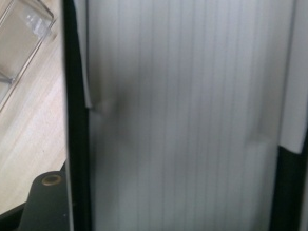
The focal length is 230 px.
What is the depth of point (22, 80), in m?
0.241
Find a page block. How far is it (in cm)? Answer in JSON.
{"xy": [178, 127], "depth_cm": 5.6}
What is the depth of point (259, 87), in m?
0.054
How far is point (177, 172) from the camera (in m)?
0.057
